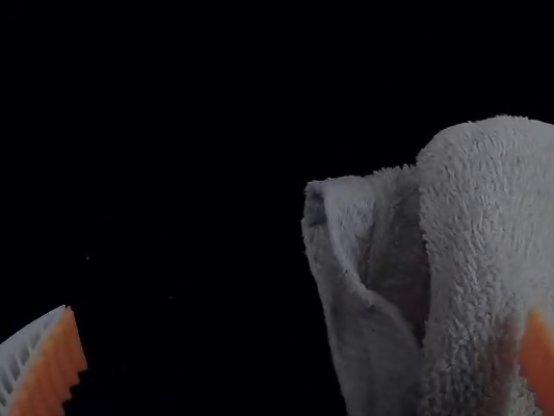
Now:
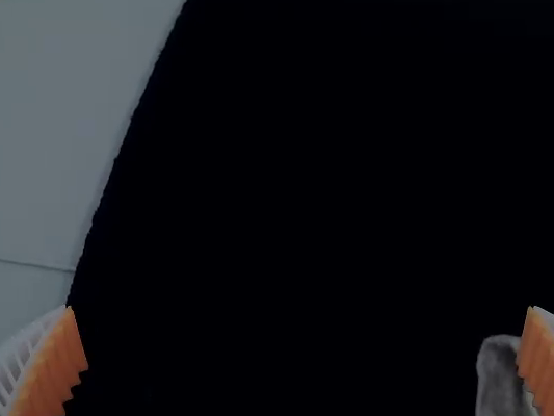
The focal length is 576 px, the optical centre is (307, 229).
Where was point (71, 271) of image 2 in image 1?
out of view
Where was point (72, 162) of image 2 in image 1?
out of view
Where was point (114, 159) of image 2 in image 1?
out of view
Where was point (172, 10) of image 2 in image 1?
out of view
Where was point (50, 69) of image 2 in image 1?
out of view
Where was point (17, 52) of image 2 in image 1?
out of view
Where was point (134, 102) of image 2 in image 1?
out of view
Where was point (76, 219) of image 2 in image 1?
out of view
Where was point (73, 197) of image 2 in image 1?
out of view
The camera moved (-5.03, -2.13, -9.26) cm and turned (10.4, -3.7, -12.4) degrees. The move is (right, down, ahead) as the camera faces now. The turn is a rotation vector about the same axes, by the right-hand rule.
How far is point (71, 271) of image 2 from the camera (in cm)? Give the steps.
Same point in image 1: out of view, so can't triangulate
Depth ~ 27.0 cm
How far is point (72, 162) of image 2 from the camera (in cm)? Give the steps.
Same point in image 1: out of view, so can't triangulate
Depth ~ 31.3 cm
